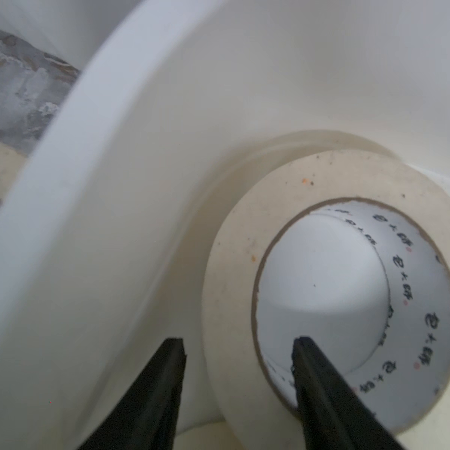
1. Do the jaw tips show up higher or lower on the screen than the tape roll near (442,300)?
lower
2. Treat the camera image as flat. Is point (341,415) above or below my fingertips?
below
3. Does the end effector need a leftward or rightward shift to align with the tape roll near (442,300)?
right
